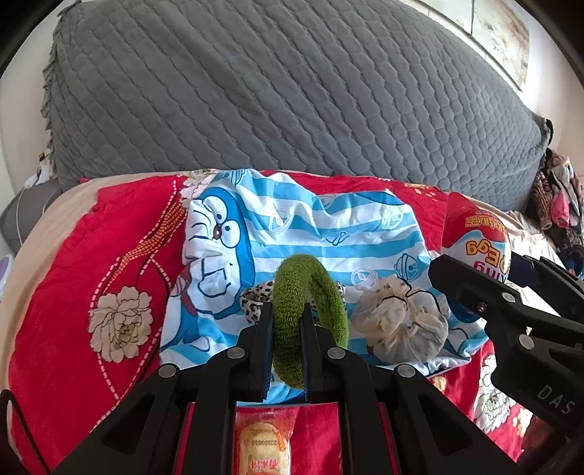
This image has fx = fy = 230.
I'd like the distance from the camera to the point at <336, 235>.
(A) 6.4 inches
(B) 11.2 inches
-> (B)
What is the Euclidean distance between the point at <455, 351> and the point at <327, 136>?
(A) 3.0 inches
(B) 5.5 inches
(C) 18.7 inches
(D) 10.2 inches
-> (C)
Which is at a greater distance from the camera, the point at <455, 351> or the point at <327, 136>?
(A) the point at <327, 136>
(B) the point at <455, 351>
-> (A)
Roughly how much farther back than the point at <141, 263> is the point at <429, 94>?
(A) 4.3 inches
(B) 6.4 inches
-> (B)
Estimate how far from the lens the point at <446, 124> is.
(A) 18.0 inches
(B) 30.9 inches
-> (A)
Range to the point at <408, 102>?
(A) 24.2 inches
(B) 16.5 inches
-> (B)
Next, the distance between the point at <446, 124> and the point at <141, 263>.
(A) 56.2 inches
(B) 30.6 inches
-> (B)
